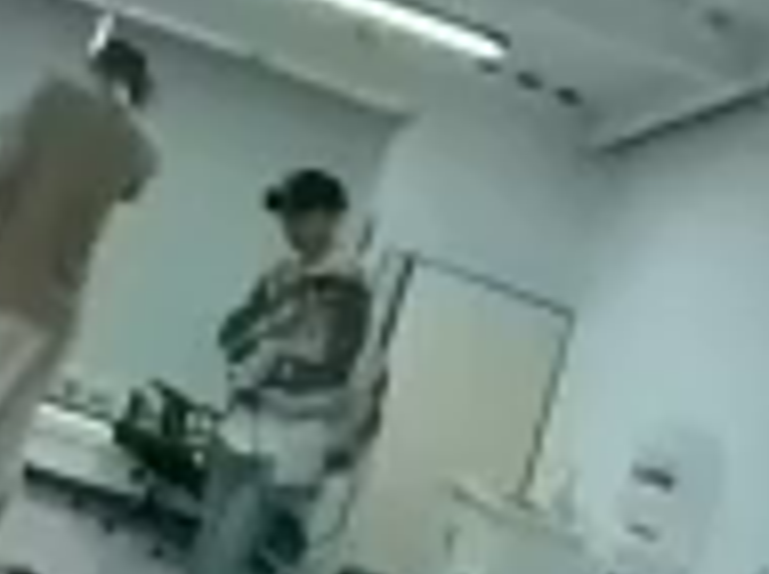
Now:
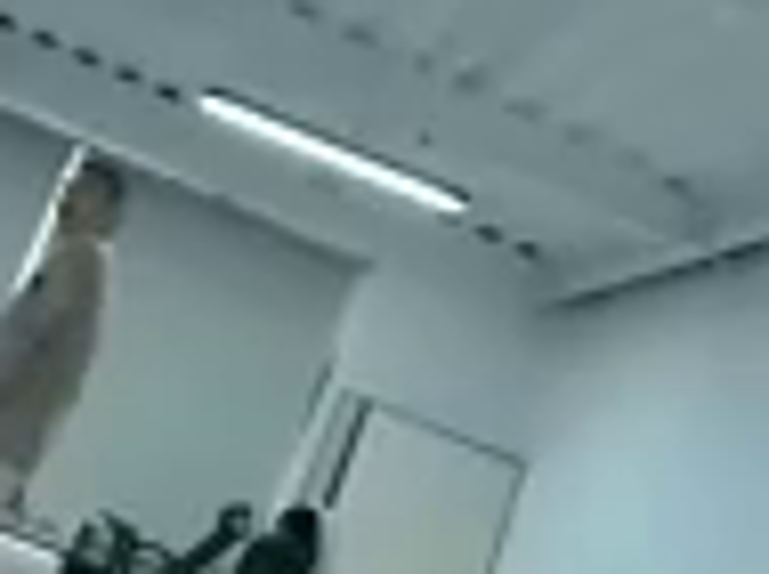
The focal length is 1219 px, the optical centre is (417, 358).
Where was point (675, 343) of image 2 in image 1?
[726, 181]
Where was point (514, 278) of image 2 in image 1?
[556, 124]
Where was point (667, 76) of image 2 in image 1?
out of view
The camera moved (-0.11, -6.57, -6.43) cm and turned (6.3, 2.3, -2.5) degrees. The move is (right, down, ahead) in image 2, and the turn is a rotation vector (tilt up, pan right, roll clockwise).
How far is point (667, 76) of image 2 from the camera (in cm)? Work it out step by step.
In image 1: out of view, so can't triangulate
Depth by eye ≈ 401.6 cm
